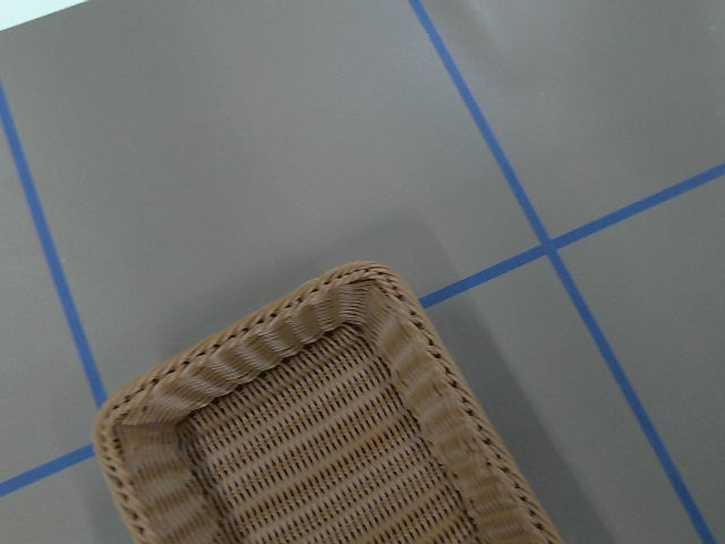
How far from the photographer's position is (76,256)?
46.2 cm

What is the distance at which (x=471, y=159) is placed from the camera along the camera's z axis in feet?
1.57

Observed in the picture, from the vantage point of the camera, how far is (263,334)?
1.221 ft

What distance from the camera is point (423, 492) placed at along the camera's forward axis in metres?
0.41

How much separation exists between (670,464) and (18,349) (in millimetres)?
543

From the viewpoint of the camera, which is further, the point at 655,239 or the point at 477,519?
the point at 655,239

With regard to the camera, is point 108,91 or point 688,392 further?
point 108,91

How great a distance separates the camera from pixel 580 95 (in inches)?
19.36

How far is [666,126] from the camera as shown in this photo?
0.48 meters

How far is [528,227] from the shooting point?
1.522ft

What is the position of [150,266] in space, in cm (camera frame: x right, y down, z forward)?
(-18.5, -0.6, 45.9)

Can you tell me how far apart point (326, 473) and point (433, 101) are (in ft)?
1.12

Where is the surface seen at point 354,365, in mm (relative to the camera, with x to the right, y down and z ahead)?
(-7, 74, 429)

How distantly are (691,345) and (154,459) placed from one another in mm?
433

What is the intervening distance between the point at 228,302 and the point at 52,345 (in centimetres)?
15.1

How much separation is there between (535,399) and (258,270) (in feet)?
0.84

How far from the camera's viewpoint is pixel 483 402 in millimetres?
426

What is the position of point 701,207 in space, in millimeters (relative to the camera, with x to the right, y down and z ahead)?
(301, -59, 466)

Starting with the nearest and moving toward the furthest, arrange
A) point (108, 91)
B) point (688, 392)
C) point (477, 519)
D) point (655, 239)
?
point (477, 519)
point (688, 392)
point (655, 239)
point (108, 91)

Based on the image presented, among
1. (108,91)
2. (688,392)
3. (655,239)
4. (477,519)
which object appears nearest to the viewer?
(477,519)

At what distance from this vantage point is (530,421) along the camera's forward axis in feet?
1.39

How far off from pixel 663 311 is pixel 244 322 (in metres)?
0.35
